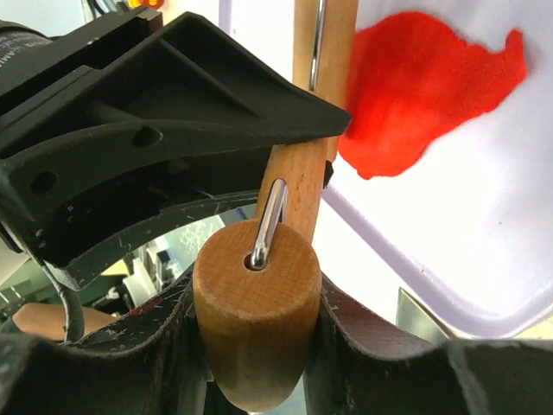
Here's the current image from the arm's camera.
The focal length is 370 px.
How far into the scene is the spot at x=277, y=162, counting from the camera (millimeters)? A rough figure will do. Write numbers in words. one hundred forty-six millimetres
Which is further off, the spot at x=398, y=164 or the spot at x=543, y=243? the spot at x=398, y=164
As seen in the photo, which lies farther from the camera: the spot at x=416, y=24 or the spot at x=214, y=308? the spot at x=416, y=24
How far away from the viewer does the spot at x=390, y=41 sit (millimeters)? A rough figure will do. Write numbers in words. two hundred three millimetres
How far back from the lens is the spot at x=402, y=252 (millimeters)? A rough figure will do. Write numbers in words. two hundred fifty-eight millimetres
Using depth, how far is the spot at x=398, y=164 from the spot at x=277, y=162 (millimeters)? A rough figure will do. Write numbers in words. one hundred eleven millimetres
